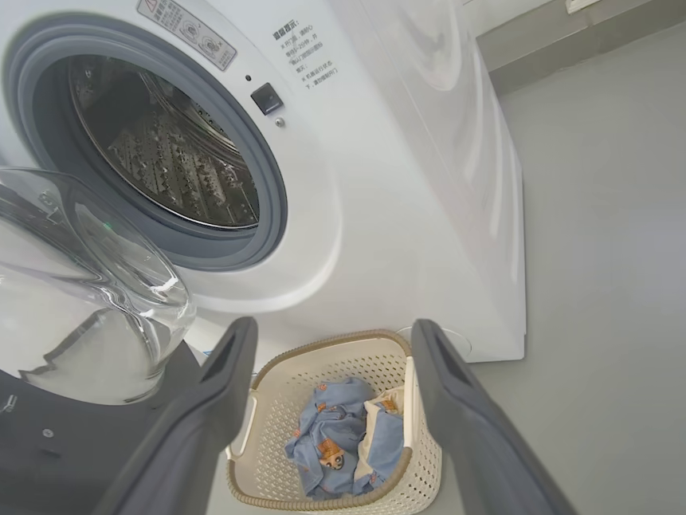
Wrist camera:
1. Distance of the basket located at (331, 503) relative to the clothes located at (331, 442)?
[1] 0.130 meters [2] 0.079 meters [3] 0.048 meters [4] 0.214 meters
1
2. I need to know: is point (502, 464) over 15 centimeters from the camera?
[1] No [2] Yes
1
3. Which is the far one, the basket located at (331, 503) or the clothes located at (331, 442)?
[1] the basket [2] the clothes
2
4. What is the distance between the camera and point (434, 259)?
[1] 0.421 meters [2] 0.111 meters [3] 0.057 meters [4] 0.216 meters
1
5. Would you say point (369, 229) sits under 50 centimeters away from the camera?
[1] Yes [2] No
1
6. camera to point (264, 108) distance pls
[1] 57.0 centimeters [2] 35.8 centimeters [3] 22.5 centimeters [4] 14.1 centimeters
2
